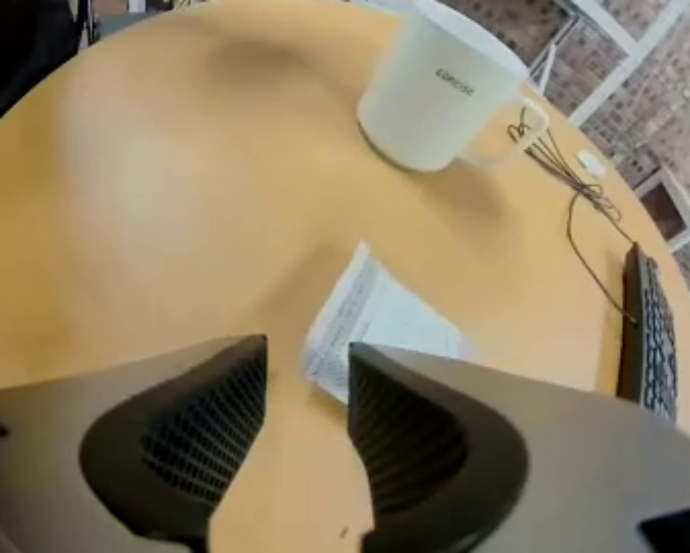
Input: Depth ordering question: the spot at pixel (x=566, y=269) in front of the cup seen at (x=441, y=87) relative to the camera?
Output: no
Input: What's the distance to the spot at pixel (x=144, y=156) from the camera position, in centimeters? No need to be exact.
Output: around 13cm
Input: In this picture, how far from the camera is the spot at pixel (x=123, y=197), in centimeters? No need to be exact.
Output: around 12cm
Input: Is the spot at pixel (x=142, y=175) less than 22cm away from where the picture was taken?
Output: yes
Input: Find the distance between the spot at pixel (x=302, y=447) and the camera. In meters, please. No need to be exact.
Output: around 0.11m
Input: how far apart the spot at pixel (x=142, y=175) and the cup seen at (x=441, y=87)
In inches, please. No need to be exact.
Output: around 6in
